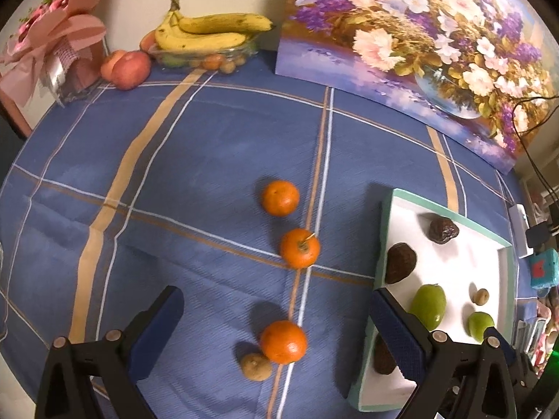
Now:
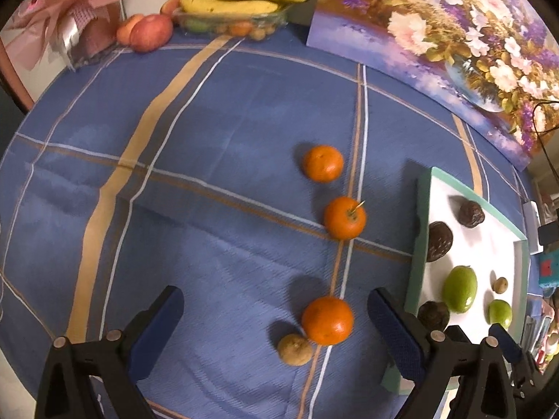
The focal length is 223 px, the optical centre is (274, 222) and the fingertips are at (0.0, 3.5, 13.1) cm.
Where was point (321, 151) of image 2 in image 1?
[275, 187]
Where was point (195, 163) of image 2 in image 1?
[167, 202]
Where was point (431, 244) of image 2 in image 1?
[390, 267]
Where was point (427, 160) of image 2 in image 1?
[393, 180]
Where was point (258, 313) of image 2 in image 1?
[223, 334]
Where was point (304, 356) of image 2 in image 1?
[262, 373]
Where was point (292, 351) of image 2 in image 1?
[251, 368]
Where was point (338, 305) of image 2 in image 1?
[289, 329]
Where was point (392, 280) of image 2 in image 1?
[353, 303]
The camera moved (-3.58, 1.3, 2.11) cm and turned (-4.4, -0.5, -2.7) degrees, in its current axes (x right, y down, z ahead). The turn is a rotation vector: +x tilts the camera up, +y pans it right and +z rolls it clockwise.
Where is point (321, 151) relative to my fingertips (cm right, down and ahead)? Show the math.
In image 1: (275, 187)
Lens distortion: small
Corrected for the turn = (275, 187) rotated by (4.4, 0.5, 2.7) degrees = (279, 169)
Disparity in x = 279 − 321 = -42 px
Pixels from centre = 279 − 274 = 5 px
Depth = (focal length × move right − pixels from centre × move ahead) ÷ disparity = (223 × (-3.58) − 5 × 2.11) ÷ (-42) = (-798.34 − 10.55) ÷ (-42) = -808.89 ÷ (-42) = 19.3 cm
Right of the camera ≈ 4.3 cm
Down from the camera ≈ -6.4 cm
Offset = (right, down, depth) − fingertips = (4.3, -6.4, 19.3) − (0.0, 3.5, 13.1) = (4.3, -9.9, 6.2) cm
Would the fingertips close on that exact spot? no
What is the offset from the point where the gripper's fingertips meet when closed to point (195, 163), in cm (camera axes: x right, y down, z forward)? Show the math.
In image 1: (167, 202)
Lens distortion: too large to triangulate
Depth by eye ≈ 19.6 cm
Right of the camera ≈ -7.4 cm
Down from the camera ≈ -5.5 cm
Offset = (right, down, depth) − fingertips = (-7.4, -5.5, 19.6) − (0.0, 3.5, 13.1) = (-7.4, -9.0, 6.5) cm
Would the fingertips close on that exact spot? no
